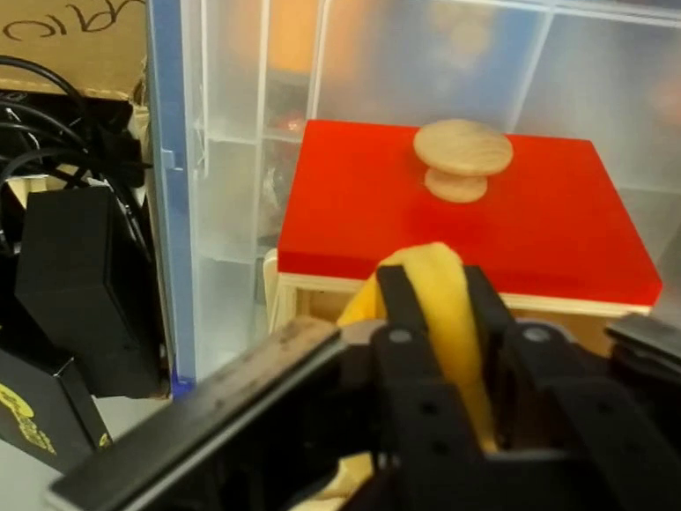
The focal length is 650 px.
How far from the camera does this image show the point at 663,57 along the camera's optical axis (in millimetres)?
252

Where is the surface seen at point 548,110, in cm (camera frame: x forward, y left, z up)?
(26.9, -8.6, 6.0)

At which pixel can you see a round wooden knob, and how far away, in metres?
(462, 148), 0.212 metres

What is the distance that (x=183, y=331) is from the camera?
0.380 m

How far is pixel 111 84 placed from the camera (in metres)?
0.431

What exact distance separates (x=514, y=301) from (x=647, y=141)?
0.124m

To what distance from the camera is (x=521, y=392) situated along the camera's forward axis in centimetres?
11.6

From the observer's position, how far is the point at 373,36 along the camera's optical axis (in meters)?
0.252

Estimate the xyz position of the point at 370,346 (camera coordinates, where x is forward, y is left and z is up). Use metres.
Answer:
(0.123, -0.006, -0.017)

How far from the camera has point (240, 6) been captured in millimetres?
246

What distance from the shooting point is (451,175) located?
219mm

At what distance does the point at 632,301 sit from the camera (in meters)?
0.197

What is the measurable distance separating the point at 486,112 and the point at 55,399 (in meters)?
0.407

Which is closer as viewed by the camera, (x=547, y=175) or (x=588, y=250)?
(x=588, y=250)

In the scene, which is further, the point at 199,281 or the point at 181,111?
the point at 199,281

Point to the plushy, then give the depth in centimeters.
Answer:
[453,322], 14.5 centimeters

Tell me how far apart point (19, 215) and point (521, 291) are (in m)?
0.413

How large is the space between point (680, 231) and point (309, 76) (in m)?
0.186

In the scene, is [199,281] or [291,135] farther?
[199,281]
